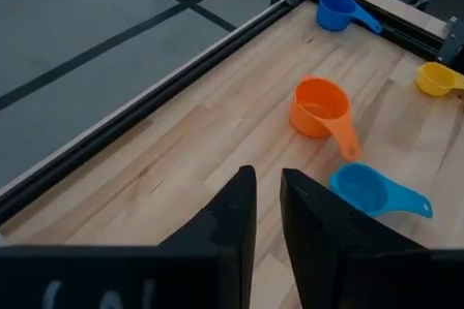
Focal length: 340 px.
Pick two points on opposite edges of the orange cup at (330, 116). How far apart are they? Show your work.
True size: about 7.7 cm
Endpoints: (318, 137), (344, 93)
Apparent size = sqrt((344 - 318)^2 + (137 - 93)^2) = 51 px
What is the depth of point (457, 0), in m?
2.708
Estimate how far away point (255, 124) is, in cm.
51.5
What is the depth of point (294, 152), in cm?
49.3
